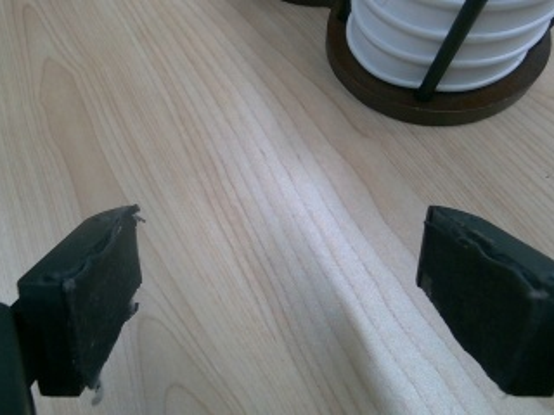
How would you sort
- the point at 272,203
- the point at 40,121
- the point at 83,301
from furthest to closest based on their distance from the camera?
the point at 40,121 > the point at 272,203 > the point at 83,301

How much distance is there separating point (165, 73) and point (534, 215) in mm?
194

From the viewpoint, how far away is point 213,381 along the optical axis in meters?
0.14

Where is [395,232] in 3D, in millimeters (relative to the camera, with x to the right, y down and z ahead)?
(51, 11, 166)

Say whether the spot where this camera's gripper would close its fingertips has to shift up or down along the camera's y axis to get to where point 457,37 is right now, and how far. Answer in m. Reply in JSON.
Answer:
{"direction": "up", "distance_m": 0.072}

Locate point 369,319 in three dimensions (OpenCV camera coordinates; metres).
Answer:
(0.036, 0.044, 0.151)

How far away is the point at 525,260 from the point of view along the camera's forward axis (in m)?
0.07

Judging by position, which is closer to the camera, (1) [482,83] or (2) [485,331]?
(2) [485,331]

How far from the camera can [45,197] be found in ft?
0.58

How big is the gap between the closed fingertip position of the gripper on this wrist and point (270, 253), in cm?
5.2

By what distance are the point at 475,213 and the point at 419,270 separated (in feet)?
0.28

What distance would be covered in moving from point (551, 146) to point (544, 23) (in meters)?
0.06

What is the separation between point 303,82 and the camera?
20.2 cm

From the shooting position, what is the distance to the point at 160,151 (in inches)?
7.37

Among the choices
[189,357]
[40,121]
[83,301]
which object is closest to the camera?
[83,301]

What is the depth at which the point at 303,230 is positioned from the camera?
0.17 m

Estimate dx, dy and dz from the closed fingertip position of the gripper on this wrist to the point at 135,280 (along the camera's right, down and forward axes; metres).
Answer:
(-0.037, 0.011, -0.018)

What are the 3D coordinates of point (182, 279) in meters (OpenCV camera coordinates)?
(-0.041, 0.031, 0.160)

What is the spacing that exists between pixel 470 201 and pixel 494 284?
10.8 cm

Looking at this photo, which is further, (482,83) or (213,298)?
(482,83)

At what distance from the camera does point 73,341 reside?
0.06 meters

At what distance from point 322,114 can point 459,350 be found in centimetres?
12.0

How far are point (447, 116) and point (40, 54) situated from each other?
0.767 ft

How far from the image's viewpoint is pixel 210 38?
0.716ft

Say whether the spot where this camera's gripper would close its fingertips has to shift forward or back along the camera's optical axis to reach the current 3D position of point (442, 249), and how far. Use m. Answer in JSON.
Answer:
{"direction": "back", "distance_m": 0.025}

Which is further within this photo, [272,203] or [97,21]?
[97,21]

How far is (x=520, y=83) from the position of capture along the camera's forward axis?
7.13 inches
